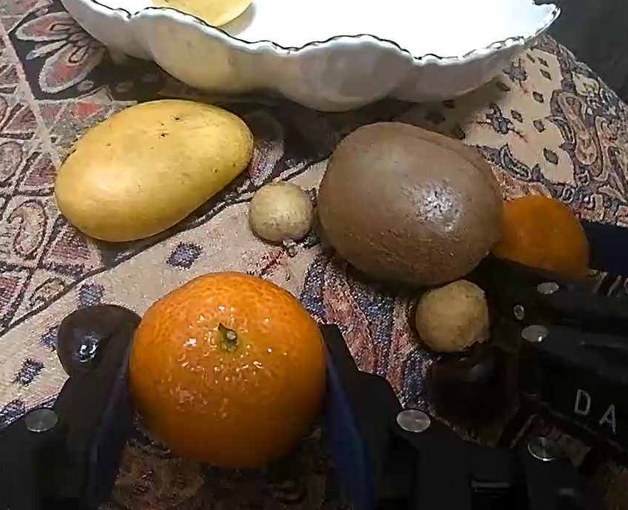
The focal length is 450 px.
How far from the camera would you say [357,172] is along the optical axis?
13.8 cm

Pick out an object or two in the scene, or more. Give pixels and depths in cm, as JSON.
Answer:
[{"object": "white scalloped bowl", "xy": [379, 74], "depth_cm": 14.6}, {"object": "mango", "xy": [155, 169], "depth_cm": 14.1}, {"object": "kiwi", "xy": [409, 203], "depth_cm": 13.3}]

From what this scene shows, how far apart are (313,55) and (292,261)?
0.07 meters

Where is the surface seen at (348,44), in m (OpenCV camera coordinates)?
(0.012, -0.063, 0.128)

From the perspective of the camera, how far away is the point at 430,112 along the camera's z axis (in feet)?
0.72

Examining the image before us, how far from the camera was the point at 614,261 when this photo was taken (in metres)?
0.15

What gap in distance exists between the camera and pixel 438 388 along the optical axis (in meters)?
0.14

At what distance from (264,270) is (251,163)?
0.165 feet

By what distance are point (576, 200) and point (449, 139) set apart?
0.378 ft

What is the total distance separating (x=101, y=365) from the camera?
9.0cm

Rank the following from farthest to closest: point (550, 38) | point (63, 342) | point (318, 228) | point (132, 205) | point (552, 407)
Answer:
point (550, 38) → point (318, 228) → point (132, 205) → point (63, 342) → point (552, 407)

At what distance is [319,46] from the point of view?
0.13m

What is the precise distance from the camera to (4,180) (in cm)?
15.8

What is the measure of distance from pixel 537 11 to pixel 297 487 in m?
0.23

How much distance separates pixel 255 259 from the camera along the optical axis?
0.16 metres

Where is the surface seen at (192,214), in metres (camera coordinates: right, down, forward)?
(-0.047, -0.015, 0.169)

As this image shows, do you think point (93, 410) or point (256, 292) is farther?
point (256, 292)

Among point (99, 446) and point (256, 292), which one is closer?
point (99, 446)
